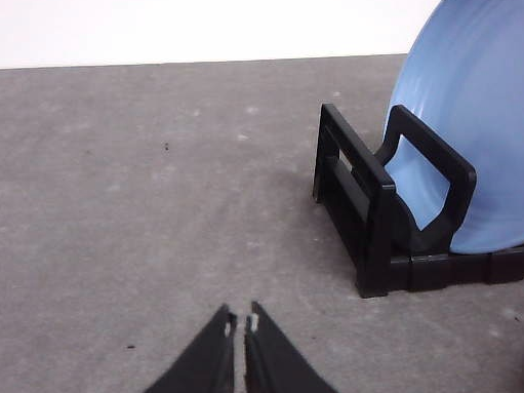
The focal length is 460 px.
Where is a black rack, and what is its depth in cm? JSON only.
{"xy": [396, 257], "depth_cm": 28.5}
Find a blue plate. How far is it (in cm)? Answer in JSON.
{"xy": [476, 77], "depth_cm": 33.4}
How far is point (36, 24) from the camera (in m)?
0.674
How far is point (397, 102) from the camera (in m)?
0.378
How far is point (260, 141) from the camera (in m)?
0.476
